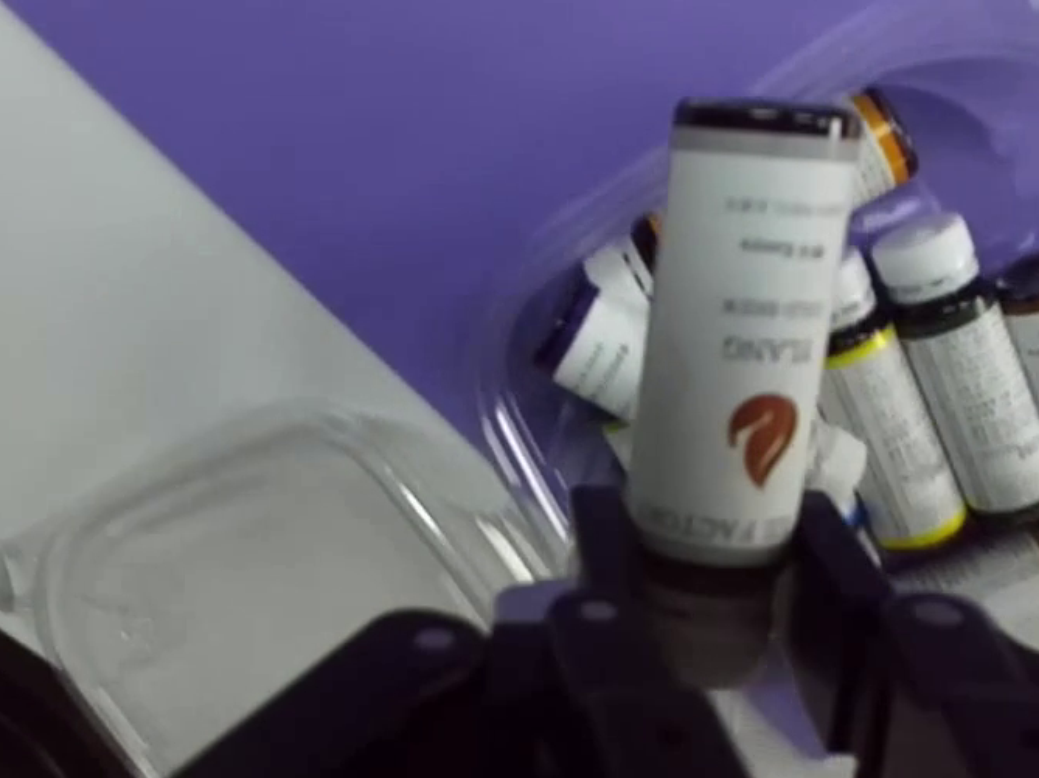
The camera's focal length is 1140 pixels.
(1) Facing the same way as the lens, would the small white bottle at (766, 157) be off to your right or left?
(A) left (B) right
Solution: B
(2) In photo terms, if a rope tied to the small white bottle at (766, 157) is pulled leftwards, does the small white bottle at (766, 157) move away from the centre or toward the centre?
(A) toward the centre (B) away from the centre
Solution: A
